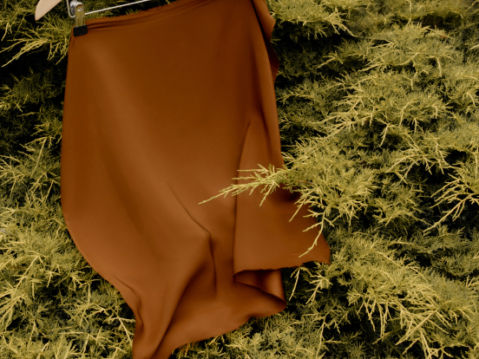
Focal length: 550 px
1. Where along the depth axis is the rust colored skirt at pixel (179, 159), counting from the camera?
109.2 centimetres
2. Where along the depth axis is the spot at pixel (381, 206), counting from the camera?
105.4 centimetres
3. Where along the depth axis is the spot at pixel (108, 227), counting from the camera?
105.6 centimetres
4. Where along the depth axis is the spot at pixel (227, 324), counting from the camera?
97.4 centimetres
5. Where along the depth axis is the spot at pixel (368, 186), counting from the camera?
106.4 centimetres
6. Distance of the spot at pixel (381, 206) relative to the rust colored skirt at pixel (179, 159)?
40.0 centimetres
